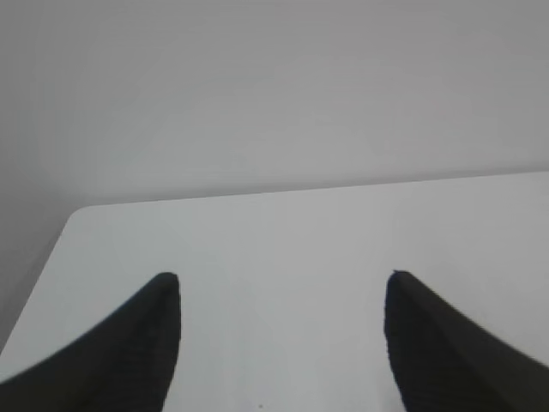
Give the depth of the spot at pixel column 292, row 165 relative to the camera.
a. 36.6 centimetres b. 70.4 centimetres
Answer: b.
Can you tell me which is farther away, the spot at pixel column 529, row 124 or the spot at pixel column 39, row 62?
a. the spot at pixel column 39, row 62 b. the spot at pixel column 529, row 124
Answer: b.
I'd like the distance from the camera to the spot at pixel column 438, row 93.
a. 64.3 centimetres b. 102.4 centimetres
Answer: a.
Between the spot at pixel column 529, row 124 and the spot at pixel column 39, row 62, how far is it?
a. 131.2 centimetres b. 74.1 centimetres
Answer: b.
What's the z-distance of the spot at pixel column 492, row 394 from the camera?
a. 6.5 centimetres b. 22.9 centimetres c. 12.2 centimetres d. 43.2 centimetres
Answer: a.
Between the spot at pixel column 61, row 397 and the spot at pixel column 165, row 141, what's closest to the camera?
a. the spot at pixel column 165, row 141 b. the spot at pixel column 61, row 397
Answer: b.
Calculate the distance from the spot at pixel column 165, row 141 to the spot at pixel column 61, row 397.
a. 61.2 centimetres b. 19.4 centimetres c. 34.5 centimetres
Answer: a.
